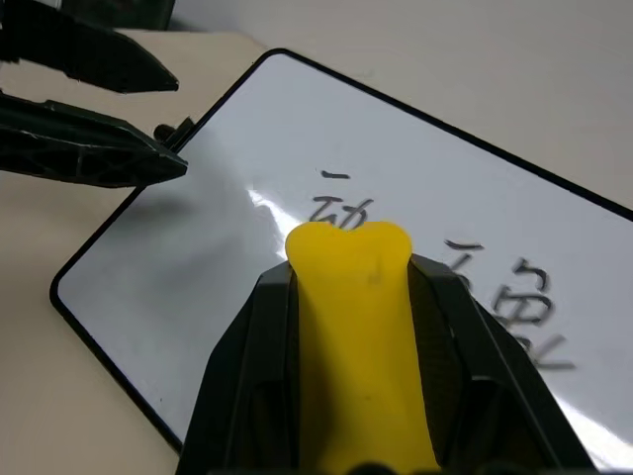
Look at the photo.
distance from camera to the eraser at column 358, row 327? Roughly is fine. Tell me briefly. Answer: I'd estimate 91 millimetres.
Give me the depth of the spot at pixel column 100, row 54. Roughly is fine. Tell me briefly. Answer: 179 millimetres from the camera.
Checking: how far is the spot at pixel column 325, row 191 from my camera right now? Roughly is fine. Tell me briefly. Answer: It's about 204 millimetres away.
